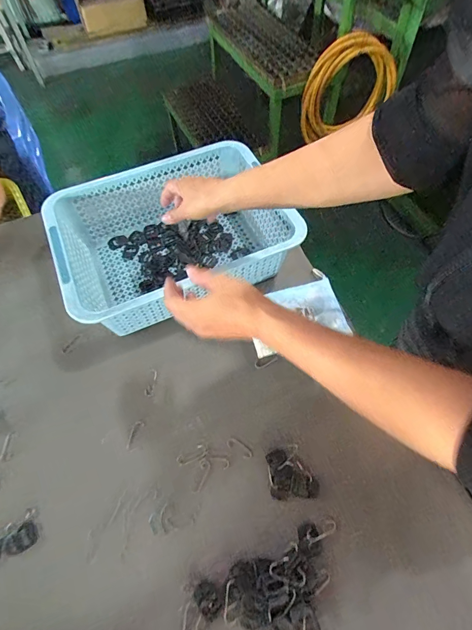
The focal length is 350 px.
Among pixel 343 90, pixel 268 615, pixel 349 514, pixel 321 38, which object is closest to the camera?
pixel 268 615

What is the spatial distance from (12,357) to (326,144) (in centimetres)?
58.9

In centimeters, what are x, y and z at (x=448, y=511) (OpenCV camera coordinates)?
(27.8, 25.7, 44.7)

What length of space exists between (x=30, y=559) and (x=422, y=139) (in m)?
0.664

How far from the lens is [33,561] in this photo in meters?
0.448

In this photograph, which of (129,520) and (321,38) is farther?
(321,38)

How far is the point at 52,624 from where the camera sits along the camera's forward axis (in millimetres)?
415

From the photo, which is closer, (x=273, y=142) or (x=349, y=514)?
(x=349, y=514)

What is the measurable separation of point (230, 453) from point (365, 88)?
1.532 meters

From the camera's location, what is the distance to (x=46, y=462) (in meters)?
0.507

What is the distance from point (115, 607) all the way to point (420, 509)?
40.6cm

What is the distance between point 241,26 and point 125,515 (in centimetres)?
225.7

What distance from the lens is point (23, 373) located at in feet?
1.916

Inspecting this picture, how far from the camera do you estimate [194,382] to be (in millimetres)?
562

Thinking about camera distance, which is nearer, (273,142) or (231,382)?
(231,382)

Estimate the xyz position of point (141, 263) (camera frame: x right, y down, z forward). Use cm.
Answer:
(-18.6, -10.1, 68.8)

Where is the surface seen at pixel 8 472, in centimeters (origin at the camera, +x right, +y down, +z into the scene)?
(-33.0, 22.9, 50.3)

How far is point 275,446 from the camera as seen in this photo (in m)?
0.507

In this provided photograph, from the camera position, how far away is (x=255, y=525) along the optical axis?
45.5 cm

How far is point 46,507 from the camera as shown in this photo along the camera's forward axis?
47.8cm

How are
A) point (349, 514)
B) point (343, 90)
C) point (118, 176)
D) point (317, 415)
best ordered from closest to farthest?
point (349, 514) → point (317, 415) → point (118, 176) → point (343, 90)

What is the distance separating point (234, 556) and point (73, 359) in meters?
0.394

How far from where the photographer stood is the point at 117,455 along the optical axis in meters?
0.510
